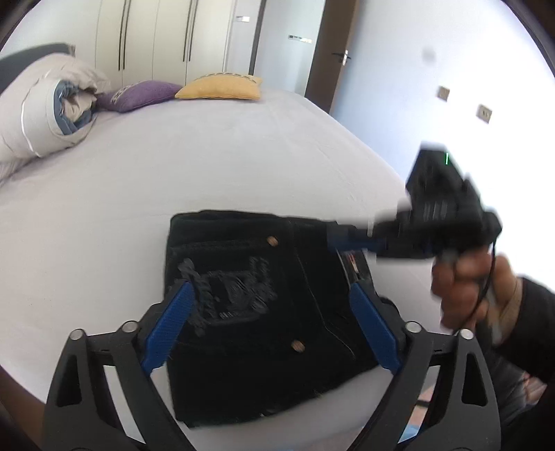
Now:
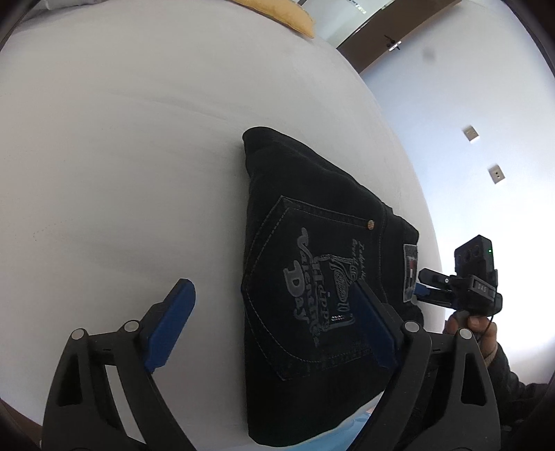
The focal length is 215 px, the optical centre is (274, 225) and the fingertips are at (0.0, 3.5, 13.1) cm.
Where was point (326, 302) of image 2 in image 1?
[213, 304]
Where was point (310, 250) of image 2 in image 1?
[197, 271]
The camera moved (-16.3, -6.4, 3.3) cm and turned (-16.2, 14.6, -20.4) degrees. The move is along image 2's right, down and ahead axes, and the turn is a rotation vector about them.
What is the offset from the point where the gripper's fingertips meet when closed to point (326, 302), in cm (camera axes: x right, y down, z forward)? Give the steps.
In image 1: (213, 304)
Lens distortion: too large to triangulate
Depth by eye ≈ 14.0 cm
Right of the camera ≈ 3.6 cm
Down from the camera ≈ 5.4 cm
Offset = (right, down, depth) − fingertips = (3.6, 5.4, 14.0) − (0.0, 3.5, 13.1) = (3.6, 1.9, 0.9) cm
Between the fingers? no
